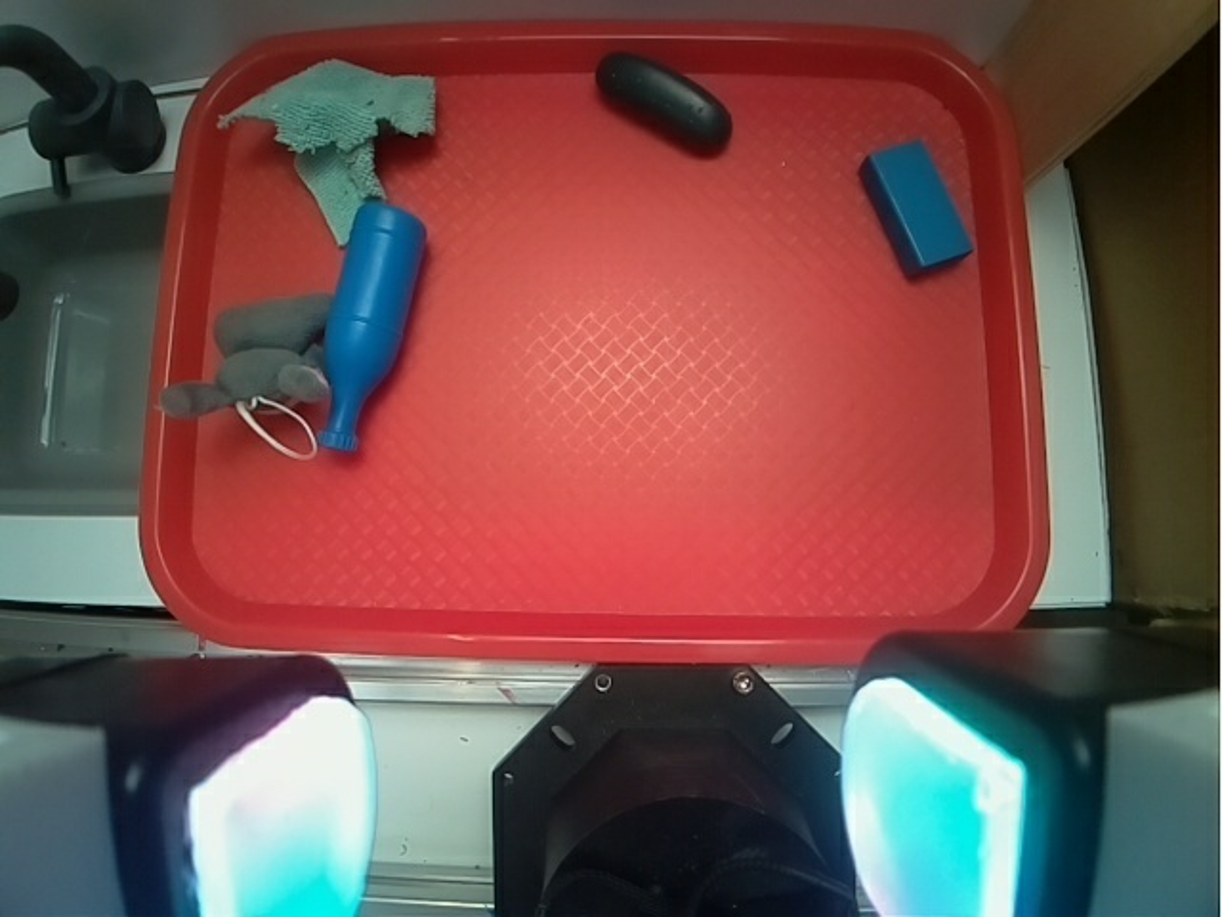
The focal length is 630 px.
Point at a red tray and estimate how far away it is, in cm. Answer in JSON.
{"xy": [631, 575], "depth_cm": 29.5}
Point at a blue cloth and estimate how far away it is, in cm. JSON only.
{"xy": [340, 128], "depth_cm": 28.7}
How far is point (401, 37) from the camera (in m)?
0.308
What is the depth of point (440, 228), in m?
0.312
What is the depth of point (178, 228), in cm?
30.0
